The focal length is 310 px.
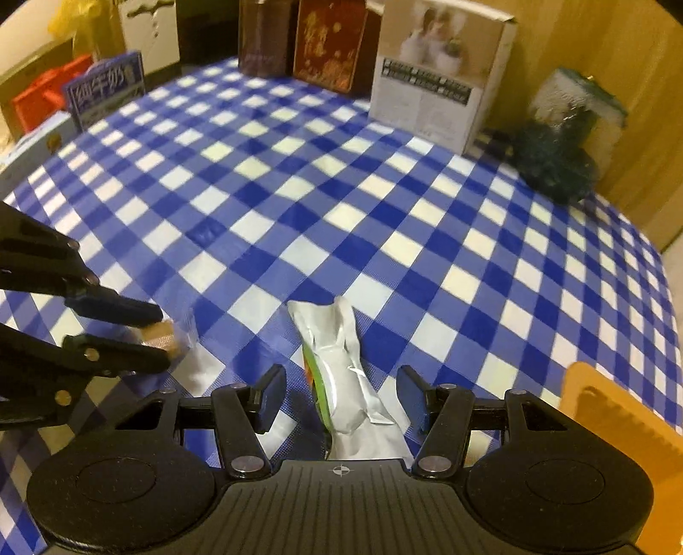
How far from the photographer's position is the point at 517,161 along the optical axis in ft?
0.975

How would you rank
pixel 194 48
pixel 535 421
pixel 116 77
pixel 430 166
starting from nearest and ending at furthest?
pixel 535 421, pixel 430 166, pixel 116 77, pixel 194 48

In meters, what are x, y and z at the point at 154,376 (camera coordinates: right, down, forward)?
(-0.095, 0.042, 0.139)

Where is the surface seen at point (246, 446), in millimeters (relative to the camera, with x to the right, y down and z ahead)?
(-21, 33, 62)

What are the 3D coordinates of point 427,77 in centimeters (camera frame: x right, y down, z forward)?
(9.5, -24.2, 28.5)

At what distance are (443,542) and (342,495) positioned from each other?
0.020 meters

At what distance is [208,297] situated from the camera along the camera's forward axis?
0.167m

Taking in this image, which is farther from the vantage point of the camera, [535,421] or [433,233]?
[433,233]

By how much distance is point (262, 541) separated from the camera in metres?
0.037

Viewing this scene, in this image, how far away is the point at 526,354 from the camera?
17.1 cm

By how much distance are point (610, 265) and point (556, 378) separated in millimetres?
168

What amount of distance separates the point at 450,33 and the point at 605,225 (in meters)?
0.273

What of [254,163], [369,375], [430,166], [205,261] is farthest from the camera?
[430,166]

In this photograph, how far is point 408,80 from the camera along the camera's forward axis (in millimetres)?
298

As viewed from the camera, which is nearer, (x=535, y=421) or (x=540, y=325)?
(x=535, y=421)

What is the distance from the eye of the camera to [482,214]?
23.2cm

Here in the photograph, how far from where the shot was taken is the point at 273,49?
14.44 inches

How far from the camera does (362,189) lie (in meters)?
0.229

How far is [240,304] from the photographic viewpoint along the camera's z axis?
0.549ft

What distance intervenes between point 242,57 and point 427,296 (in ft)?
1.512

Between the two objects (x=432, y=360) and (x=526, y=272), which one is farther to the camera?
(x=526, y=272)

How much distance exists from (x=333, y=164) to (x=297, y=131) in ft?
0.209

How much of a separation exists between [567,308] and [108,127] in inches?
19.23
